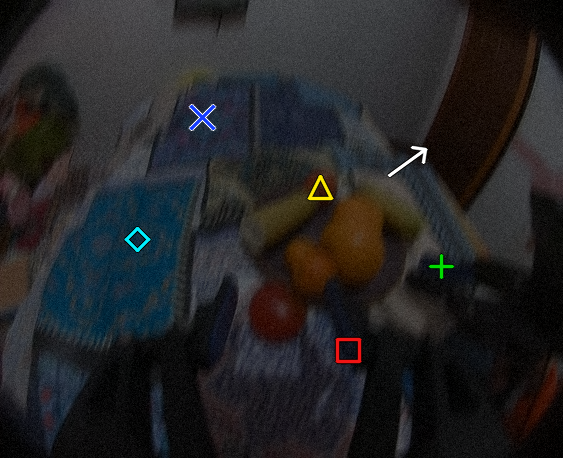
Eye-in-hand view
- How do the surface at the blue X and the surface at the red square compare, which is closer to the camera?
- Going with the surface at the red square.
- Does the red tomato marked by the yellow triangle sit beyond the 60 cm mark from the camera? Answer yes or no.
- No.
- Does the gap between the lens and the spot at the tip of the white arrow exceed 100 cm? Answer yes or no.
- Yes.
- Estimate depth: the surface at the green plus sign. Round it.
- Approximately 16 cm.
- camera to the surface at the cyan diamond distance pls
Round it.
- I'd say 22 cm.
